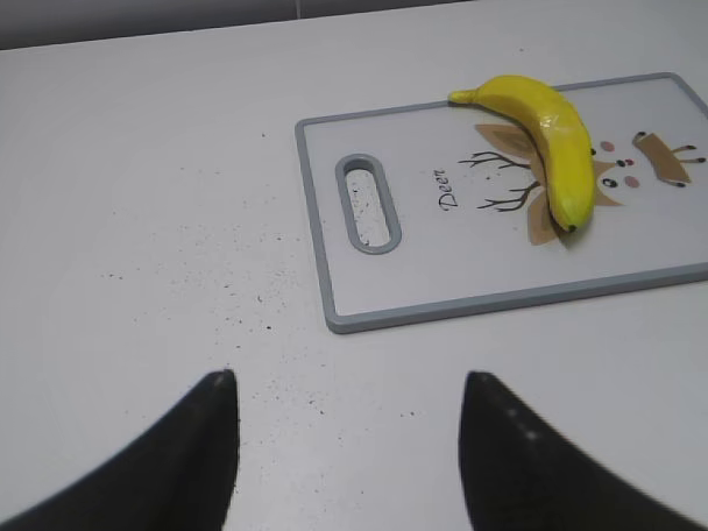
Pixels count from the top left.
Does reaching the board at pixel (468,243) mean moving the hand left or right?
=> Right.
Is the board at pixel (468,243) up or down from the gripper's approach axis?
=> Down.
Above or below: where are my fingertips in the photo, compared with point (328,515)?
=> Above.
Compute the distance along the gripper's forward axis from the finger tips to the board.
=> 31.1 cm.
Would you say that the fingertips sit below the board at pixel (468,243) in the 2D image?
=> Yes.
